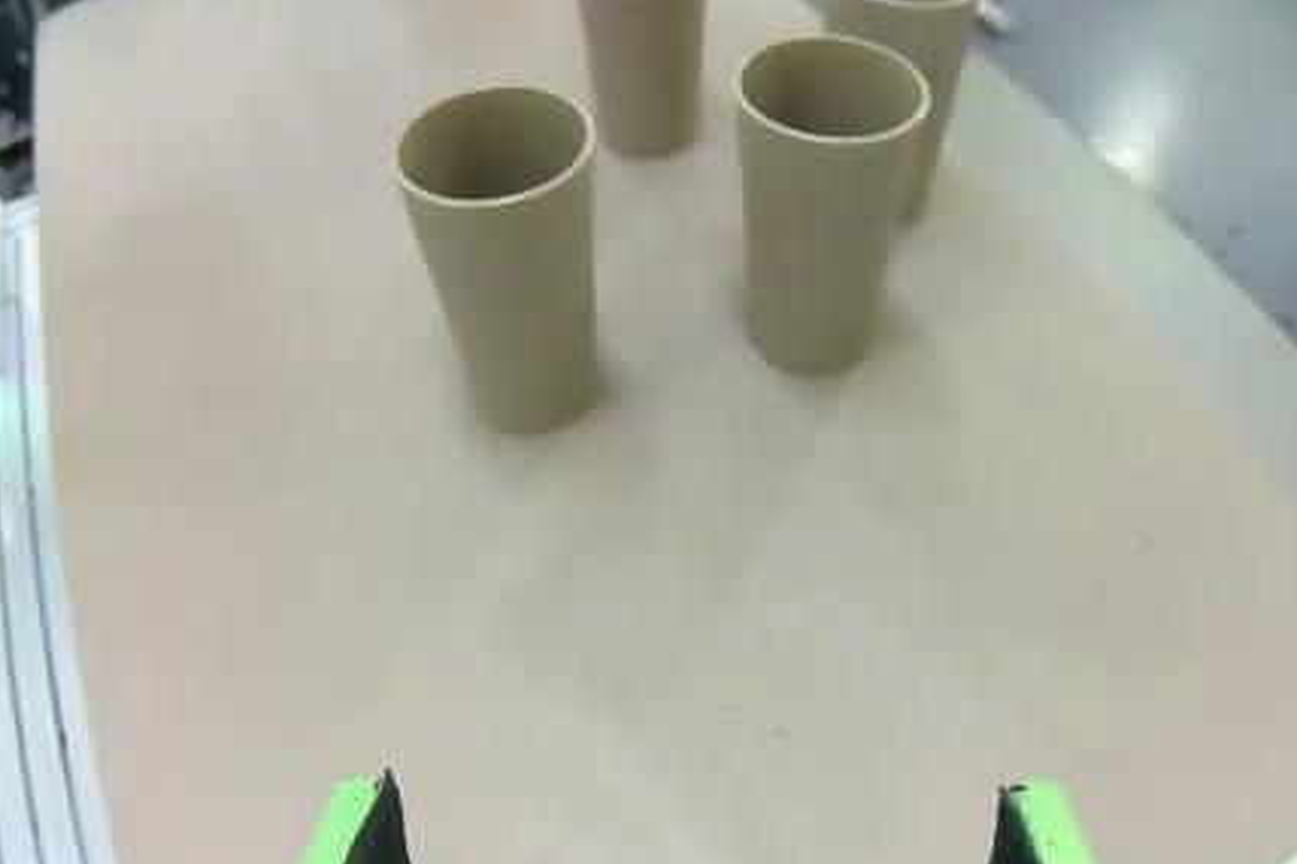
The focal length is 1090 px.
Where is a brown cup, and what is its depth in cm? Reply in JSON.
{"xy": [834, 110], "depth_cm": 50.7}
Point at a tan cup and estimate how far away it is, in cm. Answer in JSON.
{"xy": [495, 162], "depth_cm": 50.2}
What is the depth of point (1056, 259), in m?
0.625
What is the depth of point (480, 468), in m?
0.554
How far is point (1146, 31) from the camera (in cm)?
235.2
